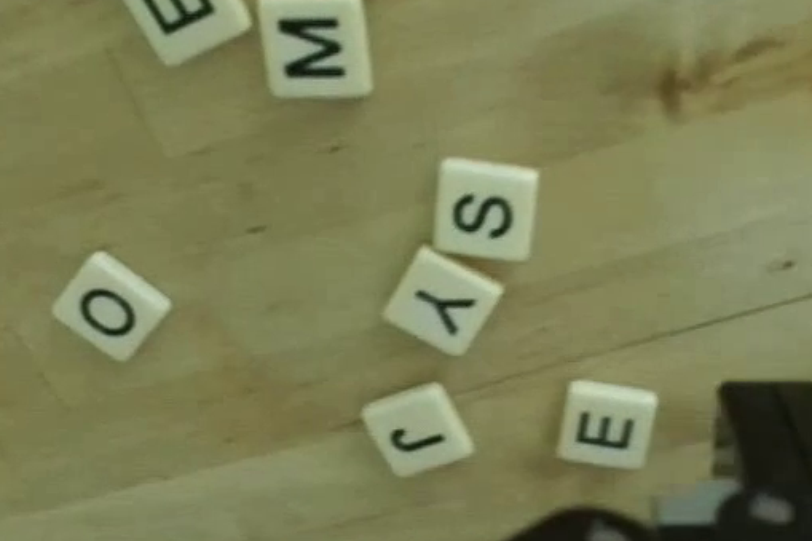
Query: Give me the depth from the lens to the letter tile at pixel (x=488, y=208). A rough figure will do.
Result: It's roughly 23 centimeters from the lens.
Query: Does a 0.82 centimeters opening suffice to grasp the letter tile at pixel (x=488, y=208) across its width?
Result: no
